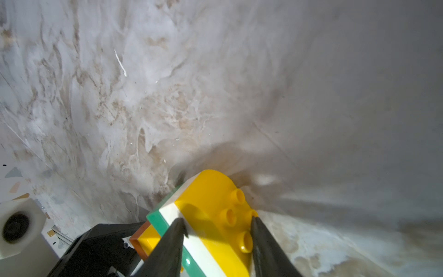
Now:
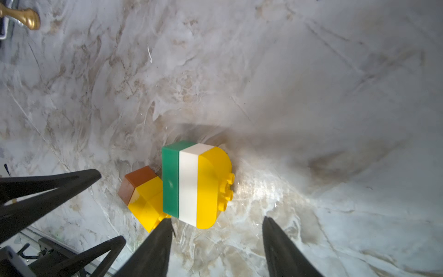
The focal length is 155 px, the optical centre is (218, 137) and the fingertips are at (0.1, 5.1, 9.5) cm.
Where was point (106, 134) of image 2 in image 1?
[101, 164]
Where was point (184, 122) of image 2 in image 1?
[186, 155]
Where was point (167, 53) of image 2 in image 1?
[144, 59]
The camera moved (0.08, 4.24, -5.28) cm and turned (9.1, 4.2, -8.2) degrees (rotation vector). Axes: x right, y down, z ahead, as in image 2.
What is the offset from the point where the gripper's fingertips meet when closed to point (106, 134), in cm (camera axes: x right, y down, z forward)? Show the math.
Same point in image 1: (101, 164)
Lens distortion: small
With the camera's turn undone = (101, 164) rotated by (-9.1, -4.2, 8.2) degrees = (73, 173)
Disparity in y = 173 - 134 = 39 px
Pixels from centre = 173 - 137 = 36 px
Depth = (focal length × move down - pixels from centre × move ahead) / disparity = (155 × 4.24 - 36 × (-5.28)) / 39 = (657.2 - (-190.08)) / 39 = 847.28 / 39 = 21.7 cm
Right of the camera = (x - centre x) × depth / focal length = (106 - 218) × 21.7 / 155 = -15.7 cm
Down from the camera = (y - centre y) × depth / focal length = (134 - 137) × 21.7 / 155 = -0.4 cm
Offset = (right, down, depth) - fingertips = (-15.7, -0.4, 21.7) - (0.1, 5.1, 9.5) = (-15.8, -5.5, 12.2) cm
Between the fingers? no
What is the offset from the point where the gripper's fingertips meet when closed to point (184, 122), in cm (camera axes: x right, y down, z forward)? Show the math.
Same point in image 1: (186, 155)
Lens distortion: small
With the camera's turn undone = (186, 155) rotated by (-9.1, -4.2, 8.2) degrees = (169, 175)
Disparity in y = 175 - 122 = 53 px
Pixels from centre = 175 - 137 = 38 px
Depth = (focal length × move down - pixels from centre × move ahead) / disparity = (155 × 4.24 - 38 × (-5.28)) / 53 = (657.2 - (-200.64)) / 53 = 857.84 / 53 = 16.2 cm
Right of the camera ≈ -3.6 cm
Down from the camera ≈ -1.4 cm
Offset = (right, down, depth) - fingertips = (-3.6, -1.4, 16.2) - (0.1, 5.1, 9.5) = (-3.7, -6.5, 6.7) cm
Between the fingers? no
